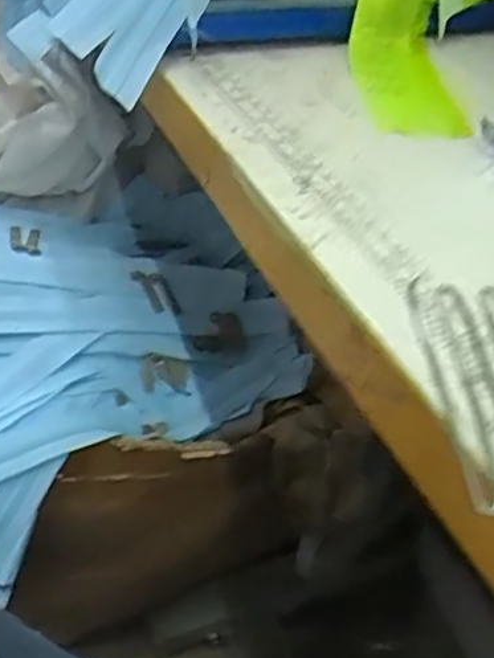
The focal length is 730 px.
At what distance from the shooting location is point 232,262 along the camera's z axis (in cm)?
64.8

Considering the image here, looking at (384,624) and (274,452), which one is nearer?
(274,452)

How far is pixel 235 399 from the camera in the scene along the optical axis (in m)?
0.639

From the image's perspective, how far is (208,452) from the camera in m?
0.582

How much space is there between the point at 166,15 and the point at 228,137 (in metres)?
0.099

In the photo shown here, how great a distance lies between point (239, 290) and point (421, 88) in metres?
0.246

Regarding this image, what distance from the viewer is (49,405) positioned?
0.569m

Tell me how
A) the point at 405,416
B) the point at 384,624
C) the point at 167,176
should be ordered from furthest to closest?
1. the point at 384,624
2. the point at 167,176
3. the point at 405,416

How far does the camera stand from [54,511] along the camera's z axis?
1.987ft

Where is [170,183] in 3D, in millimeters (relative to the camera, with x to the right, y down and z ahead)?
(-70, -132, 656)

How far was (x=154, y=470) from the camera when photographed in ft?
1.939

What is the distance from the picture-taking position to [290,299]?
1.151 feet

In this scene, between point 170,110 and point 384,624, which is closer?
point 170,110

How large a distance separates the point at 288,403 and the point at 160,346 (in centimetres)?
11.4

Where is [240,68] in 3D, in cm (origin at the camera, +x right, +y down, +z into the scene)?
(-0.4, -16.4, 45.8)

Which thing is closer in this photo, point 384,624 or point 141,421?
point 141,421

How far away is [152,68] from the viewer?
42.9 centimetres

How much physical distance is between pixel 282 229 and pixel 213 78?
14.9cm

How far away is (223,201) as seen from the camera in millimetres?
400

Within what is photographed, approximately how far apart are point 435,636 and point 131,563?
414 mm

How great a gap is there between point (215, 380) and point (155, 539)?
0.490 ft

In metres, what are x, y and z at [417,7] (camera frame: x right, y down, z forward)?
(0.108, -0.207, 0.480)

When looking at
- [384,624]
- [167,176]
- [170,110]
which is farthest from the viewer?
[384,624]
